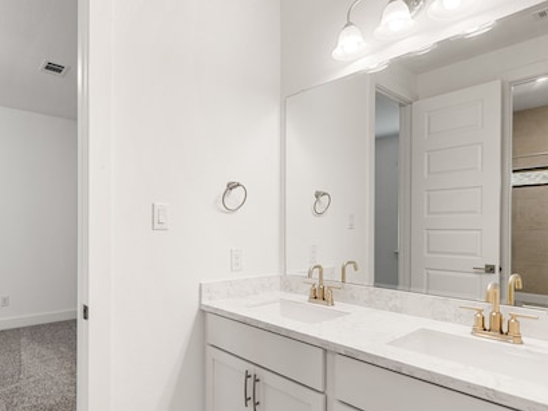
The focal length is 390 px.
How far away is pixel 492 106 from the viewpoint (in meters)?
1.53

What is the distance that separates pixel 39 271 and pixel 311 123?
4.01 metres

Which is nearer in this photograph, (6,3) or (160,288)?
(160,288)

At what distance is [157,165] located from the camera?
5.53 ft

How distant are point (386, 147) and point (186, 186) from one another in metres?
0.95

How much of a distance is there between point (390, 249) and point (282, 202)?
26.5 inches

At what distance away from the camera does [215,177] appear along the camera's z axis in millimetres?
1897

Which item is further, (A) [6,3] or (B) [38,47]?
(B) [38,47]

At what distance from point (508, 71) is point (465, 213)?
21.1 inches

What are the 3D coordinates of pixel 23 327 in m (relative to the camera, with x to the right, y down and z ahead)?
(-2.89, 1.41, 4.24)

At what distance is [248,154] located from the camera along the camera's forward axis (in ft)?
6.74

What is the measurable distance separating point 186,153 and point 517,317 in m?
1.46

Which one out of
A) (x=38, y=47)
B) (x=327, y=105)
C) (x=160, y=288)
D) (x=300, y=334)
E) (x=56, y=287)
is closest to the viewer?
(x=300, y=334)

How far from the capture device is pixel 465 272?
1.53 meters

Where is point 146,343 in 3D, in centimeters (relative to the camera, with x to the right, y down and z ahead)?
(-55, 59, 160)

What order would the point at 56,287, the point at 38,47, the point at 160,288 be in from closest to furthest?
the point at 160,288 < the point at 38,47 < the point at 56,287

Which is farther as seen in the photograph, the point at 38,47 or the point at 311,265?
the point at 38,47

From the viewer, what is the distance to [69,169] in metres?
4.75

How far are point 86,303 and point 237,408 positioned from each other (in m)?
0.76

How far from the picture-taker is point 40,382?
2758 mm

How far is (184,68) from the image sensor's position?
1.82m

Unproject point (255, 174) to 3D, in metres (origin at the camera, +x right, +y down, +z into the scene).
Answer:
(-0.11, -0.16, 2.08)

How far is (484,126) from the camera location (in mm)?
1539
